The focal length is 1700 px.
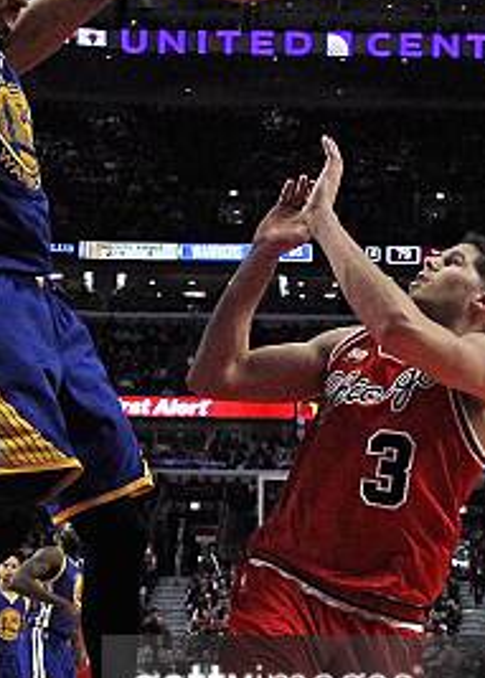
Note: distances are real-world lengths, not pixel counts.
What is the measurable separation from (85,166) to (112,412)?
1359 inches

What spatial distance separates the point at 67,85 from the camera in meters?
36.9

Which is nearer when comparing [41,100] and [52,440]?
[52,440]

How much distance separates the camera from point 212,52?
3645 centimetres

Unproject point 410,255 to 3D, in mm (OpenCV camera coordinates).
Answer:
(3454, -1717, 35488)

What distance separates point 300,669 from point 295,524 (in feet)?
1.25

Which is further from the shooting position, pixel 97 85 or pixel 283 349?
pixel 97 85

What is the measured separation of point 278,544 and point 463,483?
51 centimetres

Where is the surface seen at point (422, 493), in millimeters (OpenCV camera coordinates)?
(454, 390, 4287)

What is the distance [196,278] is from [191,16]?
5.57 meters

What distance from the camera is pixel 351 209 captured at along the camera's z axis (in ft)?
124

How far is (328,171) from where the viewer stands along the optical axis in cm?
422

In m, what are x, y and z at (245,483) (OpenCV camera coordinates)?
(0.06, 3.07, 36.05)

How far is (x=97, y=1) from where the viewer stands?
4.37 metres

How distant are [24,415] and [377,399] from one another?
3.61 feet

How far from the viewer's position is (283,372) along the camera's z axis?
14.8 ft

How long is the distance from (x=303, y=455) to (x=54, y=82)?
33.1 m

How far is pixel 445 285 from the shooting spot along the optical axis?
446cm

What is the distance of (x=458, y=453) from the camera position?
14.3 feet

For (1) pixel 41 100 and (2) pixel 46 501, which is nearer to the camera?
(2) pixel 46 501

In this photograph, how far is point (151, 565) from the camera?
3410cm

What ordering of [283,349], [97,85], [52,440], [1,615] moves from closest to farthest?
1. [52,440]
2. [283,349]
3. [1,615]
4. [97,85]

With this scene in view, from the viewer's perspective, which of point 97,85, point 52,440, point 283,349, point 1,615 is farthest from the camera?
point 97,85
